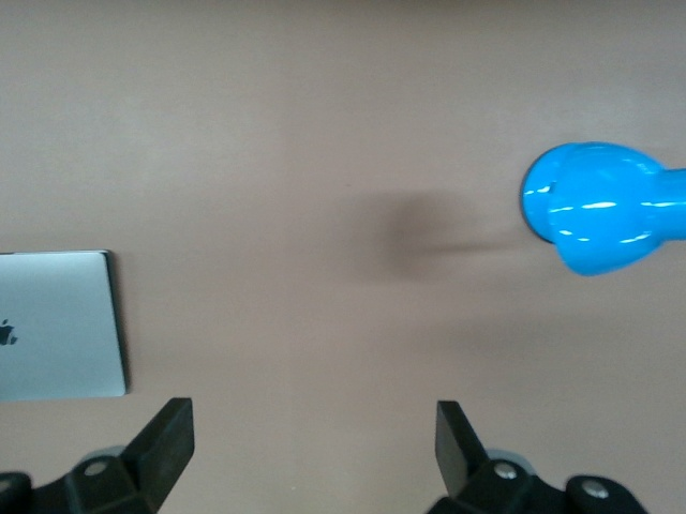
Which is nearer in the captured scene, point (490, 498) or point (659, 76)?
point (490, 498)

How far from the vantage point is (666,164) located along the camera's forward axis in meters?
0.58

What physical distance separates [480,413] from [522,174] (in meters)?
0.36

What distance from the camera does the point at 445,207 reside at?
576 millimetres

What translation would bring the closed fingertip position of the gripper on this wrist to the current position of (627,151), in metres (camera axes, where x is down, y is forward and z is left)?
(-0.149, 0.177, -0.245)

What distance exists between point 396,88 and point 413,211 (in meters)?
0.17

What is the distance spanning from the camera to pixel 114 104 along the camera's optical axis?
0.54 m

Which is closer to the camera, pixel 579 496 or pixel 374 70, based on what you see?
pixel 579 496

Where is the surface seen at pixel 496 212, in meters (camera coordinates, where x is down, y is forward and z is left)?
(-0.065, 0.580, -0.212)

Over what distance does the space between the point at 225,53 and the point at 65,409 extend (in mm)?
552

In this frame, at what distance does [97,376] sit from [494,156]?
63.8 centimetres

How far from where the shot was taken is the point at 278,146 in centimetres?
55.4

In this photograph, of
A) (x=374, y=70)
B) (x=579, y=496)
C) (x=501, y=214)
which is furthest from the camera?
(x=501, y=214)

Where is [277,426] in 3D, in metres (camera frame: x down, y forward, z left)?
(0.251, 0.616, 0.102)

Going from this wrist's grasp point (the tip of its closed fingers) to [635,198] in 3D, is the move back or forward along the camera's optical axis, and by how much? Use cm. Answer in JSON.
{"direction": "forward", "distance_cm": 15.8}

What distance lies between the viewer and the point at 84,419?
1.973 feet

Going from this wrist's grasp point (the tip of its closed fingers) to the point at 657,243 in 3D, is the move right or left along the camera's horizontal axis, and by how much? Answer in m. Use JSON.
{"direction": "right", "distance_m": 0.261}

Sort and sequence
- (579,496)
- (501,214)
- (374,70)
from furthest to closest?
(501,214), (374,70), (579,496)

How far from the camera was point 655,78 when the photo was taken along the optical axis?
55.9cm

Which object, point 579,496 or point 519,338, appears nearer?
point 579,496

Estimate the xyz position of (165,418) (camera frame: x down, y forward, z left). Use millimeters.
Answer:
(51, 131, 57)

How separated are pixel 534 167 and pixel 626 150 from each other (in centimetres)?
22.6

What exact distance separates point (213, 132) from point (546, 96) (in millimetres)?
449

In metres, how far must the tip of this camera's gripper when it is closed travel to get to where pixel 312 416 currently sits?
0.49

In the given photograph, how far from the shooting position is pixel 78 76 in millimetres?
531

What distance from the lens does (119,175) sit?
0.55 meters

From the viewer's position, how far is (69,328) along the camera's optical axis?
572mm
